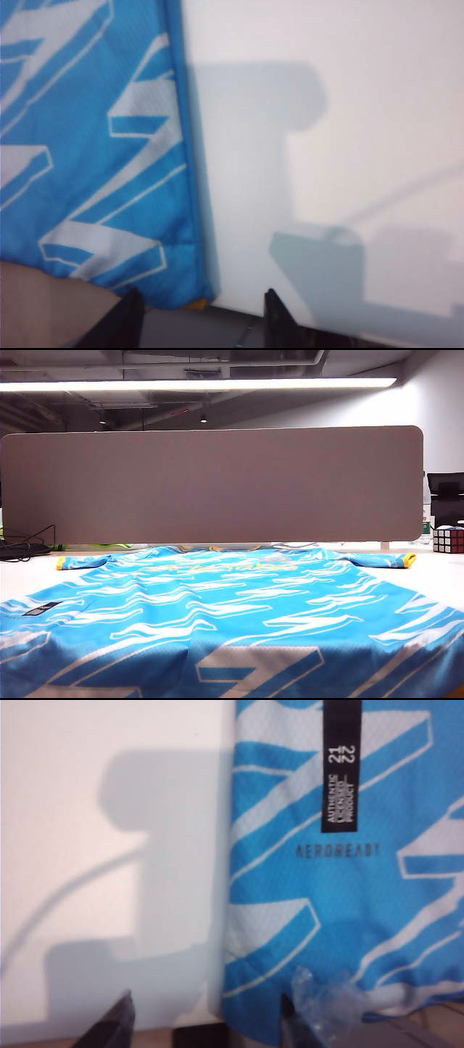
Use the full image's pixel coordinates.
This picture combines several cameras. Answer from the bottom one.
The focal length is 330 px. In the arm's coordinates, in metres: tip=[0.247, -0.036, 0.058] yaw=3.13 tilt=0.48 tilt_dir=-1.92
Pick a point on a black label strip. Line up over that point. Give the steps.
Black label strip: at (340, 764)
Spot straight below the gripper: (199, 966)
Gap right in the picture ≈ 0.053 m
Gap up in the picture ≈ 0.080 m
Picture right, in the arm's axes = (cos(yaw), sin(yaw)) = (cos(3.13), sin(3.13)) = (-1.000, 0.012)
Picture up, in the arm's axes = (-sin(yaw), cos(yaw)) = (-0.012, -1.000)
Move = gap right * picture right + gap up * picture up = 0.053 * (-1.000, 0.012) + 0.080 * (-0.012, -1.000) = (-0.054, -0.079) m
Goal = tip + move = (0.247, -0.036) + (-0.054, -0.079) = (0.193, -0.115) m
Length of the move = sqrt((-0.054)^2 + (-0.079)^2) = 0.096 m
Lined up before the move (within 0.02 m)? 0.096 >= 0.02, so no
